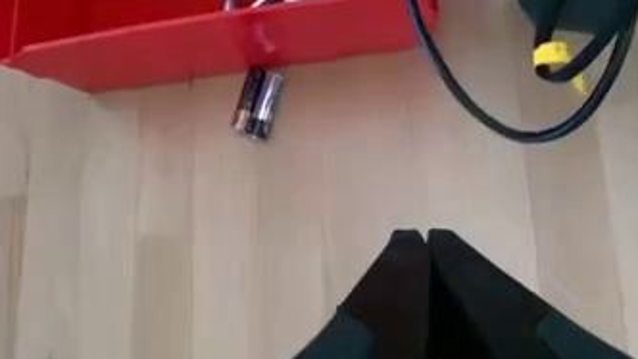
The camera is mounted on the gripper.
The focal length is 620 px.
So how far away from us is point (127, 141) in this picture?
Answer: Roughly 48.9cm.
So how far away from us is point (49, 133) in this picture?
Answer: Roughly 51.0cm.
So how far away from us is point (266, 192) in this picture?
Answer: Roughly 44.9cm.
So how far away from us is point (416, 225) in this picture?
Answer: Roughly 41.6cm.
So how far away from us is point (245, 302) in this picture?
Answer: Roughly 43.6cm.
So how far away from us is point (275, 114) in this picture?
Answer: Roughly 46.0cm.
